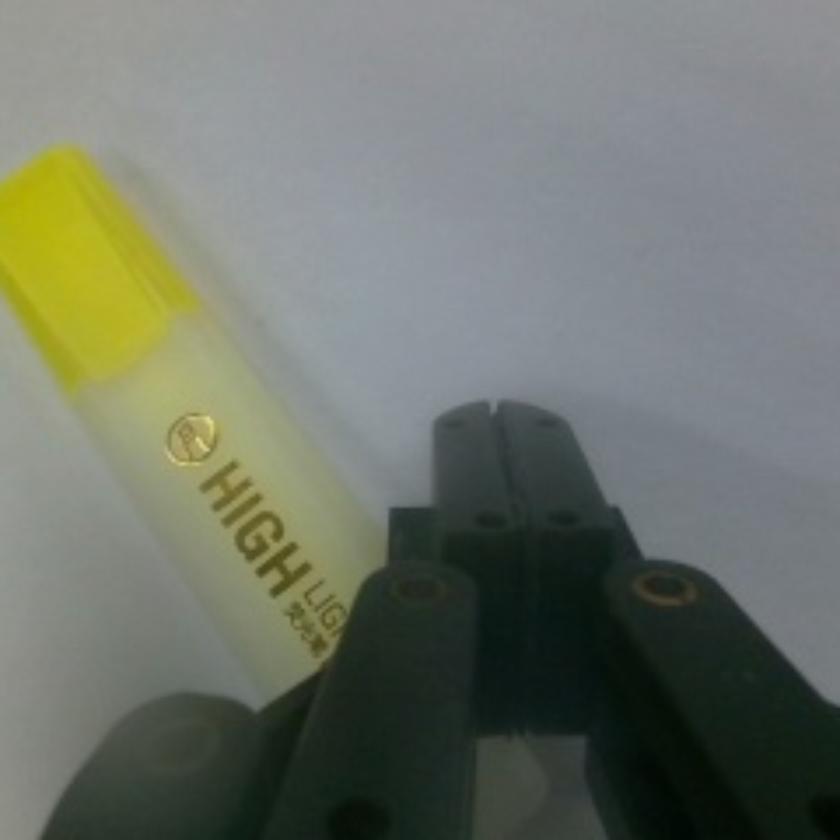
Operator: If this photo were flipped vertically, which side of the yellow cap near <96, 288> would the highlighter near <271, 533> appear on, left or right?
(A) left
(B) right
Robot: (B) right
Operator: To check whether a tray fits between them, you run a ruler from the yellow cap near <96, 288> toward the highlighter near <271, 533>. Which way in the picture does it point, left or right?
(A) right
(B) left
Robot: (A) right
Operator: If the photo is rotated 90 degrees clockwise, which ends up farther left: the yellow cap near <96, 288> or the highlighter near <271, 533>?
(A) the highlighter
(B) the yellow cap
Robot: (A) the highlighter
